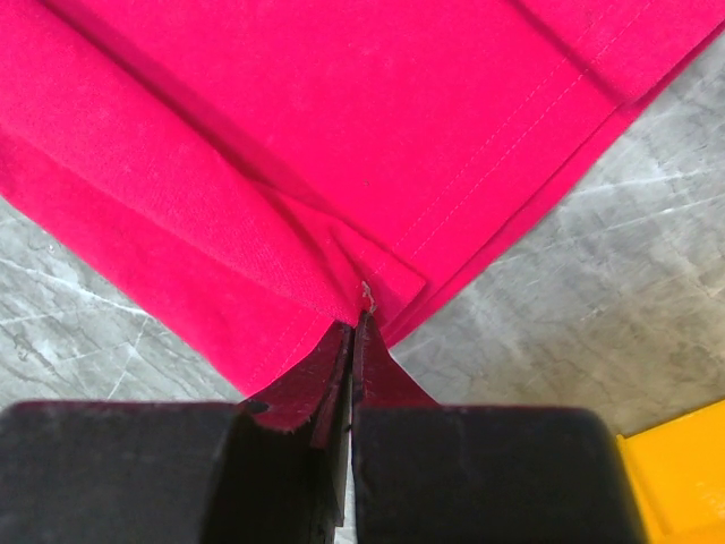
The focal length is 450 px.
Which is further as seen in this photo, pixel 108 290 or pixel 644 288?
pixel 108 290

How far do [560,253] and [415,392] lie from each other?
83 millimetres

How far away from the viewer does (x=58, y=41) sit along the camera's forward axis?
13.9cm

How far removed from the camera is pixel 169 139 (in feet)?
0.469

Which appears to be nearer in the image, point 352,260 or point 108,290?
point 352,260

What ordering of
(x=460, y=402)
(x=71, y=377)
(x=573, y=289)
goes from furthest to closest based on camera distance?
(x=71, y=377)
(x=460, y=402)
(x=573, y=289)

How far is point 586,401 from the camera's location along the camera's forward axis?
16.1 cm

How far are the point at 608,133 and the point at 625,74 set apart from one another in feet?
0.057

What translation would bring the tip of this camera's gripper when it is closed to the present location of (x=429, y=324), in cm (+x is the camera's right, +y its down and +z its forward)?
(2.6, 0.1, 1.1)

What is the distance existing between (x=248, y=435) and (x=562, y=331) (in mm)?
138

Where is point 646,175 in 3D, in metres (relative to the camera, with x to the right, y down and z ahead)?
(0.082, -0.028, 0.131)

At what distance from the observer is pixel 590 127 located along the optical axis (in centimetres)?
12.9

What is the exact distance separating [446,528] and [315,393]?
57mm

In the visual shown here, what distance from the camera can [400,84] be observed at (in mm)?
132

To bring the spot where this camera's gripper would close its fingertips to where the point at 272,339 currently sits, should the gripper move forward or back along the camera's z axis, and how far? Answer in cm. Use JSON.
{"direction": "forward", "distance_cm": 2.2}

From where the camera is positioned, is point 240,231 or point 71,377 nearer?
point 240,231

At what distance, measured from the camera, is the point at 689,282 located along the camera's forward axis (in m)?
0.140

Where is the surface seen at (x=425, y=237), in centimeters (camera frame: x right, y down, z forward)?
(1.8, -1.1, 14.7)

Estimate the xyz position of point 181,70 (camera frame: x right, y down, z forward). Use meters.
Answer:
(-0.059, -0.062, 0.138)

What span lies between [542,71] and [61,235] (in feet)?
0.581

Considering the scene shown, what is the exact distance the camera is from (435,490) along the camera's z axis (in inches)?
1.18

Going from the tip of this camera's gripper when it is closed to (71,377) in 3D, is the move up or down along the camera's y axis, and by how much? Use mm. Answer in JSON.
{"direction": "down", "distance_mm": 30}

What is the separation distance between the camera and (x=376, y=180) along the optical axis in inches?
5.63

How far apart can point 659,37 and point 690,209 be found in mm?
51

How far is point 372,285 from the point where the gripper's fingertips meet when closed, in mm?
14

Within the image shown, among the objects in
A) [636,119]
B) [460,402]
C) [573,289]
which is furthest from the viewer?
[460,402]

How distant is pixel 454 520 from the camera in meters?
0.029
